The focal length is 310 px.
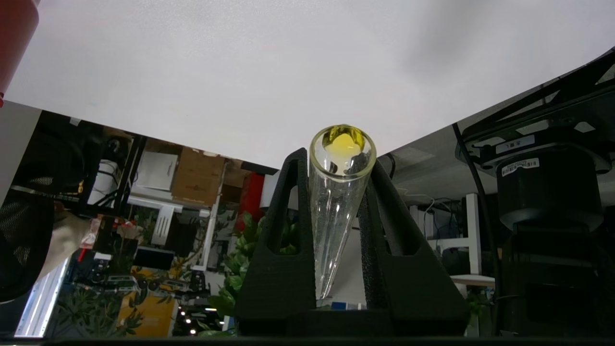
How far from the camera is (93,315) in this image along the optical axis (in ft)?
9.962

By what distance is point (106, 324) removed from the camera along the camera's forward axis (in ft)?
10.104

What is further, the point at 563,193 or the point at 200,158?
the point at 200,158

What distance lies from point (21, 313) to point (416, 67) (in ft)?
12.249

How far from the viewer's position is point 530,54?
21.6 centimetres

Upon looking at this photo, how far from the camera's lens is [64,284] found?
2915 mm

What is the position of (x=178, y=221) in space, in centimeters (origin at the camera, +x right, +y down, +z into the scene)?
(-120.1, 48.4, 295.9)

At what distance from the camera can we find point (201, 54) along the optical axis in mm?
262

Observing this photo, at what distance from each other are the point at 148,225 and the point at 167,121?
2.836m

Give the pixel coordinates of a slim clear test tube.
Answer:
(337, 211)

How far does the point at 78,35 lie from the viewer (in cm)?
25.7

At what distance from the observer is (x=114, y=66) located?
0.293m

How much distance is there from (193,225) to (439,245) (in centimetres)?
254.3

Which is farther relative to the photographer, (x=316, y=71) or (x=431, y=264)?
(x=316, y=71)

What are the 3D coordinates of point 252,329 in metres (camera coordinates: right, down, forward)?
(-0.011, 0.035, 0.068)

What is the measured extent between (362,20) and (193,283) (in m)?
3.073

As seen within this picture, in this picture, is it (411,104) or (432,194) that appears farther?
(432,194)

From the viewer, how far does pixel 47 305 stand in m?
2.763
